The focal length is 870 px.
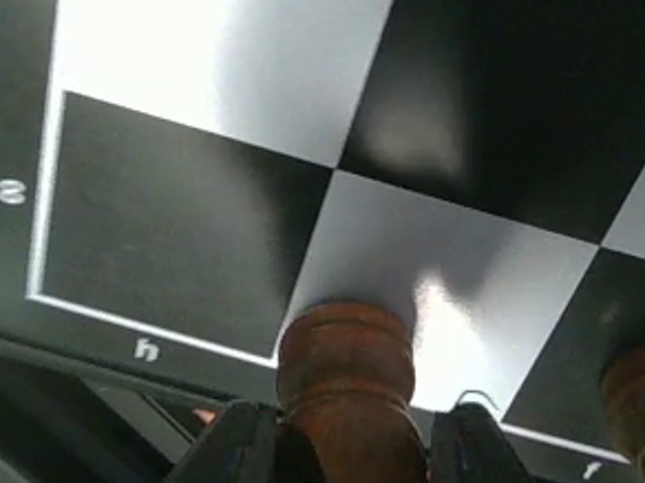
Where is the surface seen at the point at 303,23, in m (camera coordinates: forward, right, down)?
(0.087, -0.002, -0.022)

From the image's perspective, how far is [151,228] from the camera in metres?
0.105

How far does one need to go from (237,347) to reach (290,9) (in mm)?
48

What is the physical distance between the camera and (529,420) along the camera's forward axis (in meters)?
0.117

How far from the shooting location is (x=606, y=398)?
0.360 feet

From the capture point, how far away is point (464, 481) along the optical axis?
0.074m

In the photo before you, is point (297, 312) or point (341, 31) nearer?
point (341, 31)

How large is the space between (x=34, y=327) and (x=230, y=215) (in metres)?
0.035

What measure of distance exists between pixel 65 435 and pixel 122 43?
0.110 meters

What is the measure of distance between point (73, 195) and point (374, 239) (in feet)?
0.118

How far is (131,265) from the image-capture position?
109mm

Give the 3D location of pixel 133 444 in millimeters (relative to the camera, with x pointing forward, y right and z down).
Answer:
(189, -40, 42)

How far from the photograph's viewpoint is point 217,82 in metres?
0.092

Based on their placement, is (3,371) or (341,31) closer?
(341,31)

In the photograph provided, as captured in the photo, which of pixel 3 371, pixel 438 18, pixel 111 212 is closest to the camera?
pixel 438 18

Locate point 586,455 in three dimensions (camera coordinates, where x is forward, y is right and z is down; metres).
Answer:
(0.120, 0.036, 0.029)

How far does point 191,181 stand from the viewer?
10.0cm

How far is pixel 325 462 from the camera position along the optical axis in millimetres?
89

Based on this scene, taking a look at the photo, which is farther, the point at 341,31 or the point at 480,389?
the point at 480,389

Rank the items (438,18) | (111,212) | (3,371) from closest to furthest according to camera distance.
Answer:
(438,18) < (111,212) < (3,371)

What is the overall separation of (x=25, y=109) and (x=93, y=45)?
12 mm

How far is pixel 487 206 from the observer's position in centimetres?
9.7
